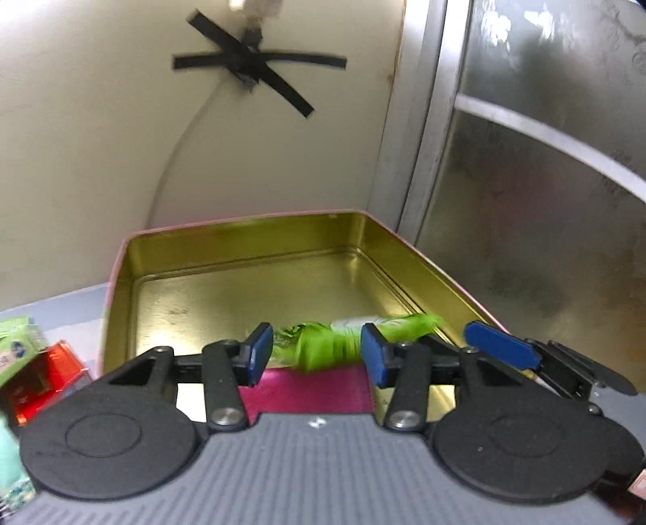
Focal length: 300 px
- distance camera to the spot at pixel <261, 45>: 27.5cm.
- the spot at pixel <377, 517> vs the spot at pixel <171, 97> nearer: The spot at pixel <377, 517>.
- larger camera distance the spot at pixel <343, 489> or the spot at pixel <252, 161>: The spot at pixel <252, 161>.
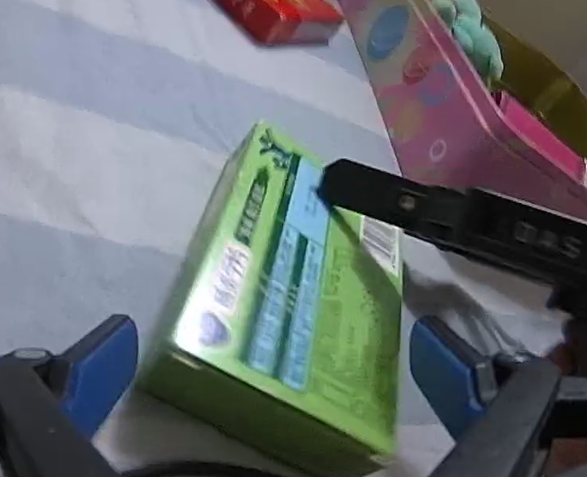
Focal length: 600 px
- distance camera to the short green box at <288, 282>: 16.7cm.
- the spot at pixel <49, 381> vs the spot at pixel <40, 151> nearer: The spot at pixel <49, 381>.
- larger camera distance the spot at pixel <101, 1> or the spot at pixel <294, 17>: The spot at pixel <294, 17>.
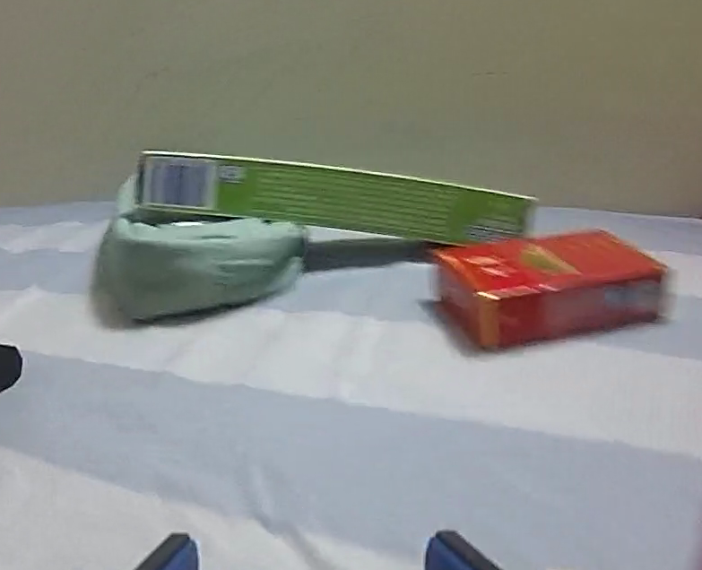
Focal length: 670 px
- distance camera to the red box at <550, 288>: 24.3cm.
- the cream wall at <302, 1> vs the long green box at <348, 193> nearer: The long green box.
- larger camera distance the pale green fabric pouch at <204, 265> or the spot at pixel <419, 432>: The pale green fabric pouch at <204, 265>.
